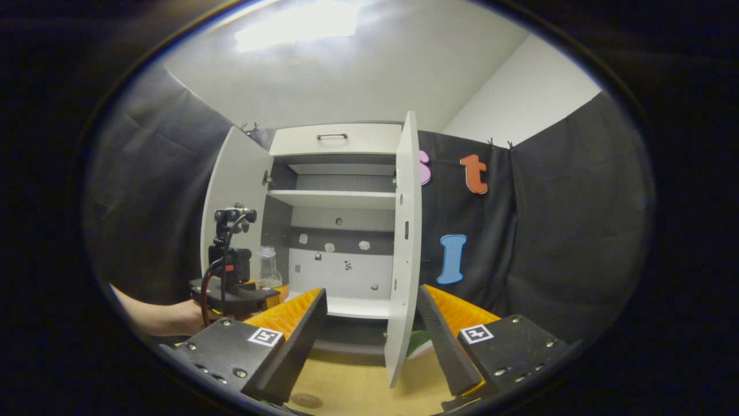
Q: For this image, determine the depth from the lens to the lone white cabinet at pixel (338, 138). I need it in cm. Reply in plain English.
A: From where the picture was taken, the lone white cabinet at pixel (338, 138) is about 61.3 centimeters away.
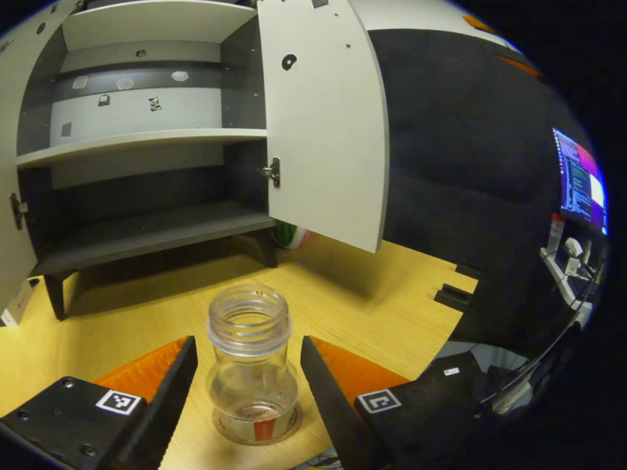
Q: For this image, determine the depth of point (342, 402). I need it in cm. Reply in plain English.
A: From where the picture was taken, point (342, 402) is about 7.6 centimeters away.
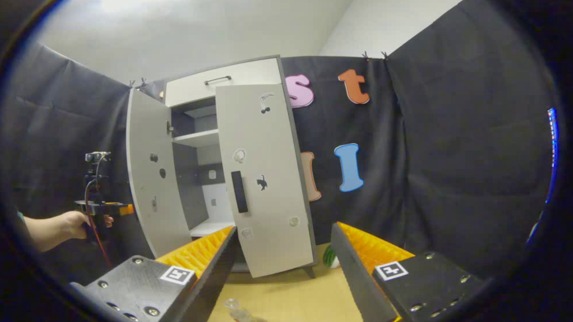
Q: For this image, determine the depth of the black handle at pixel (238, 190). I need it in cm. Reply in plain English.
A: From where the picture was taken, the black handle at pixel (238, 190) is about 54.0 centimeters away.
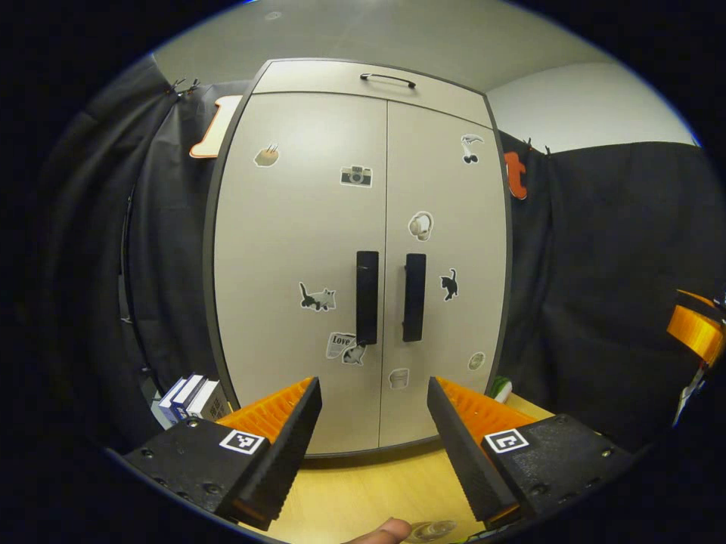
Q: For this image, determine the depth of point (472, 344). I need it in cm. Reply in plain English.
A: From where the picture was taken, point (472, 344) is about 40.8 centimeters away.
